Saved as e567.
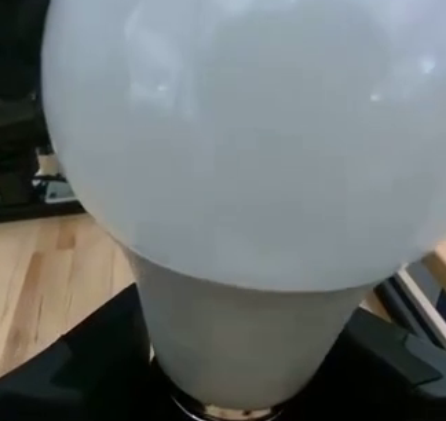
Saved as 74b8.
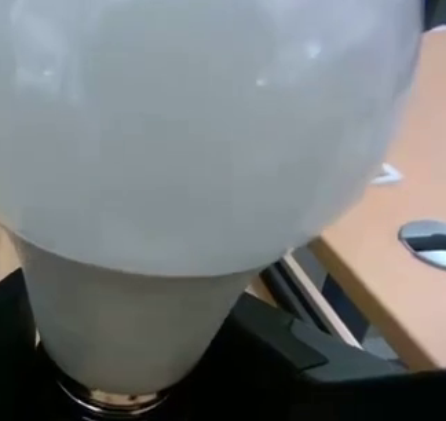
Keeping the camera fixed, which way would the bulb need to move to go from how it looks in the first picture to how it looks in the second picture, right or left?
Left.
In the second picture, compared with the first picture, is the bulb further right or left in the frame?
Left.
